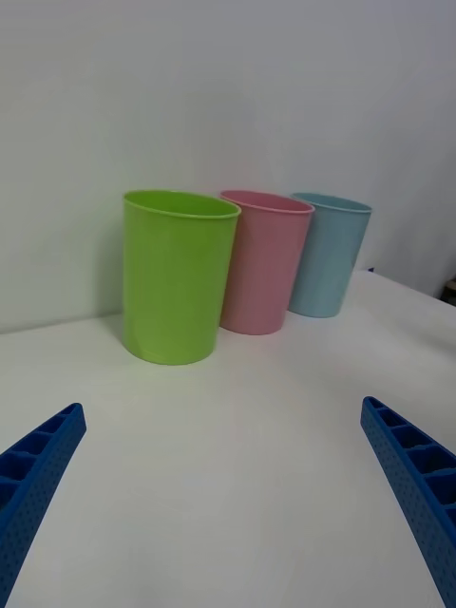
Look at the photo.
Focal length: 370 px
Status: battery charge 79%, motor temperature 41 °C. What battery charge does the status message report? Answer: 79%
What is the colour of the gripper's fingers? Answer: Dark blue
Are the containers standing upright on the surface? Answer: Yes, the containers are standing upright.
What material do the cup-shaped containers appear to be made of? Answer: They appear to be made of plastic.
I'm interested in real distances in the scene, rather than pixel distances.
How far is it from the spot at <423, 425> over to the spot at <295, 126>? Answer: 0.545 m
